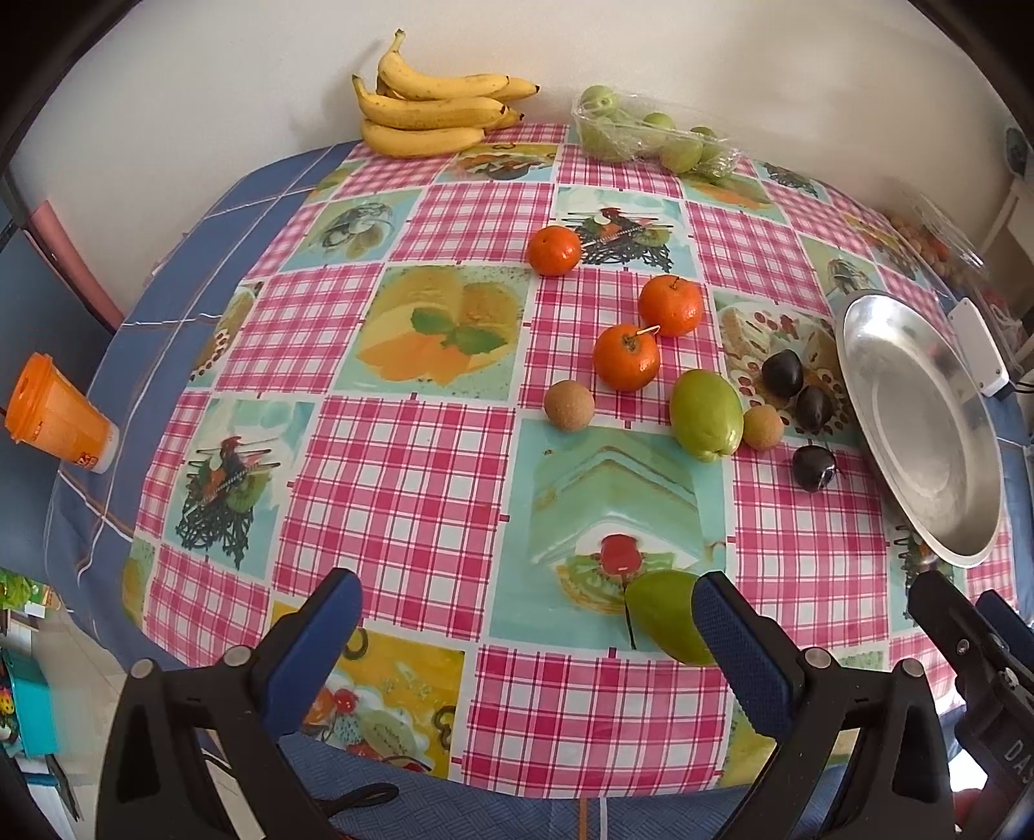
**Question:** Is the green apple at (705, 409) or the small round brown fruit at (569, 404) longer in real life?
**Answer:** green apple

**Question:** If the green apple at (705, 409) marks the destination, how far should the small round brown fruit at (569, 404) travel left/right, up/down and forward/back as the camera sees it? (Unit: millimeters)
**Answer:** 66 to the right; 3 down; 17 back

